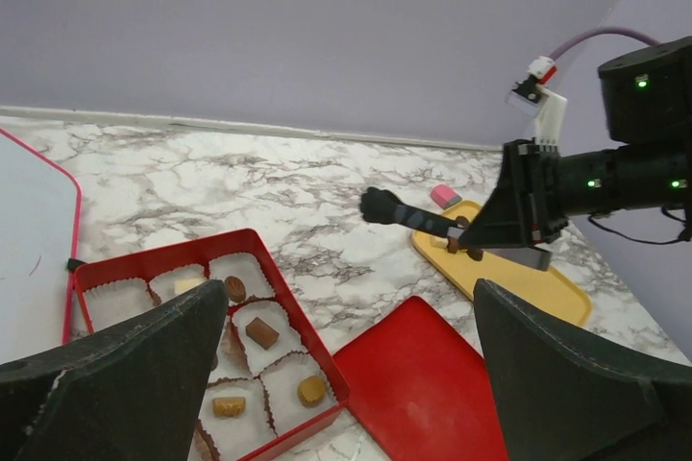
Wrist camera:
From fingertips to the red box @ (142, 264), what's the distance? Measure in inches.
15.9 in
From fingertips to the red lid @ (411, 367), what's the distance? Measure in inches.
16.7 in
